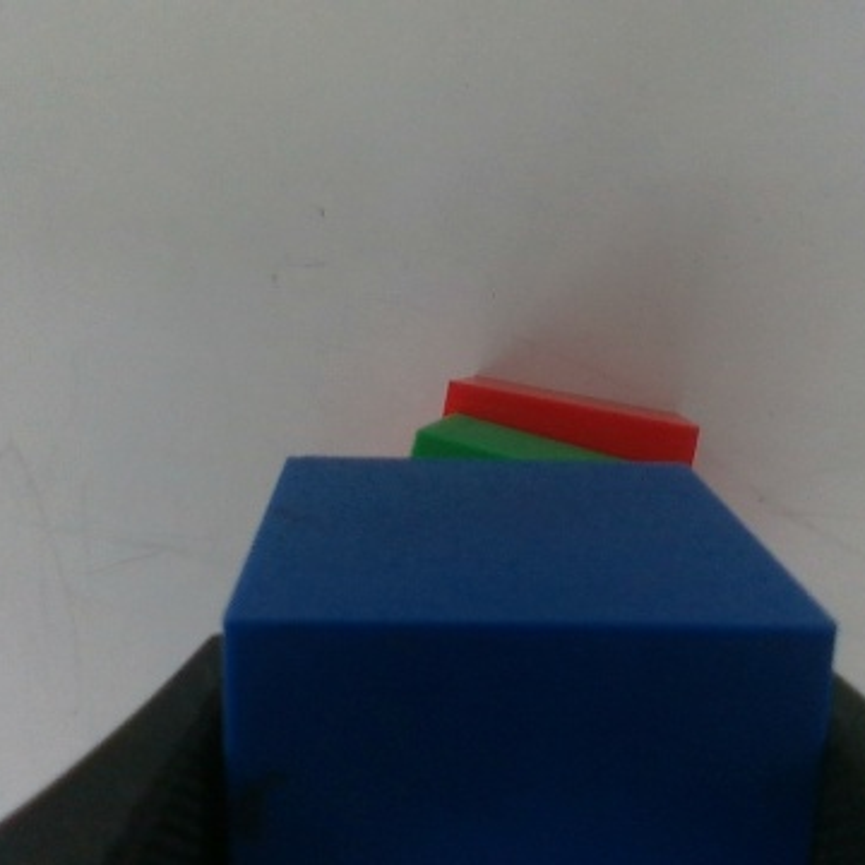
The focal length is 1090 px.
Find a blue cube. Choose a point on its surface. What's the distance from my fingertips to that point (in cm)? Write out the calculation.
Where the fingertips would meet: at (501, 719), depth ~ 11.9 cm
Blue cube: at (527, 645), depth ~ 10.3 cm
Ahead = object depth - fingertip depth = 10.3 - 11.9 = -1.6 cm
Right of the fingertips ~ 0.2 cm
Down from the fingertips ~ -1.1 cm
Distance = sqrt(ahead**2 + right**2 + down**2) = sqrt((-1.6)**2 + 0.2**2 + (-1.1)**2) = 2.0 cm
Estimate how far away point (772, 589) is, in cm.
11.6
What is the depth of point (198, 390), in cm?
27.1
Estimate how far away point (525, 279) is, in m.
0.261
